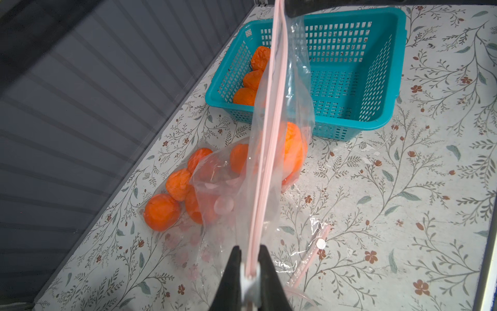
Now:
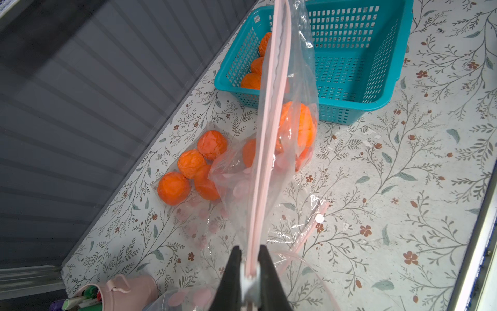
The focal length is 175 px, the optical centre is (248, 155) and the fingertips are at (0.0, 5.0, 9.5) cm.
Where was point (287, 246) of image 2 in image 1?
[287, 276]
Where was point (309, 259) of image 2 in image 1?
[311, 290]
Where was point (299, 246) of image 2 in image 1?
[300, 276]
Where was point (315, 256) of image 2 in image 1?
[318, 287]
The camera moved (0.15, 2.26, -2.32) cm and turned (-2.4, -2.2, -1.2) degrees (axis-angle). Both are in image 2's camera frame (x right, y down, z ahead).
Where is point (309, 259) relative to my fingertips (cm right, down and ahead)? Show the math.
Match in image 1: (311, 290)
Lens distortion: small
Corrected for the turn = (311, 290) rotated by (2.4, 2.2, 1.2) degrees = (314, 282)
Parallax in y = 282 − 259 = 23 px
Pixels from centre = 282 − 155 = 127 px
Depth = (focal length × move down − pixels from centre × move ahead) ÷ parallax = (175 × 2.26 − 127 × (-2.32)) ÷ 23 = (395.5 − (-294.64)) ÷ 23 = 690.14 ÷ 23 = 30.0 cm
Right of the camera ≈ 10.4 cm
Down from the camera ≈ 16.8 cm
From the fingertips = (right, down, depth) − fingertips = (10.4, 16.8, 30.0) − (0.0, 5.0, 9.5) = (10.4, 11.8, 20.5) cm
Between the fingers? no
